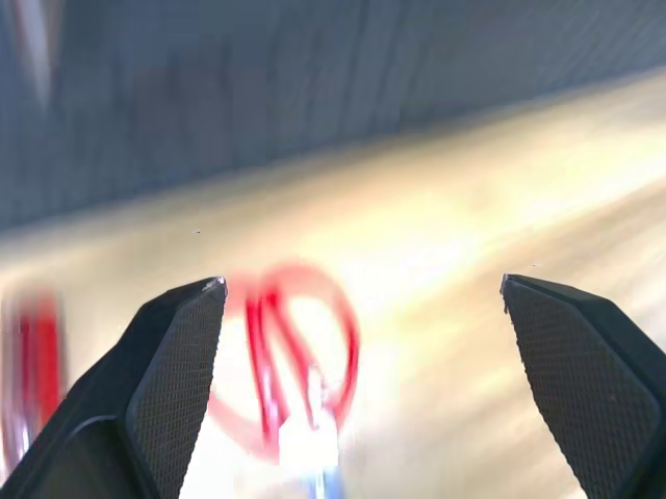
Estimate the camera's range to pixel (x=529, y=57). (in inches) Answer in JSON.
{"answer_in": 11.6}
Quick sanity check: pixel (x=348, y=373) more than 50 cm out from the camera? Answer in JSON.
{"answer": false}
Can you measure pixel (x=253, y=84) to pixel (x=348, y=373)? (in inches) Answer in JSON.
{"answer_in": 6.3}
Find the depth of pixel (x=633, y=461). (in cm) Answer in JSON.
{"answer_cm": 6.1}
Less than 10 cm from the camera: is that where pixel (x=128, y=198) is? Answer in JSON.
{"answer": false}
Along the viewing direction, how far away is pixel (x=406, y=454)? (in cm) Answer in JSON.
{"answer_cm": 19.3}
